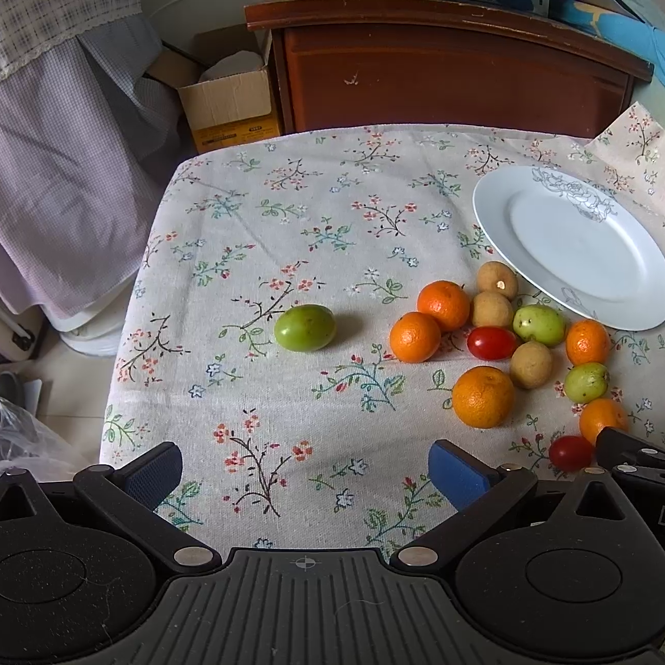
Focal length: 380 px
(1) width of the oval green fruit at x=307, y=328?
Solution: 3 centimeters
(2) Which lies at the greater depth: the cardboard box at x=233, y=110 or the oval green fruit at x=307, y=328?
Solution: the cardboard box
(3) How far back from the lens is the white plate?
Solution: 26 centimeters
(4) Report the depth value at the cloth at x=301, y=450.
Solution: 19 centimeters
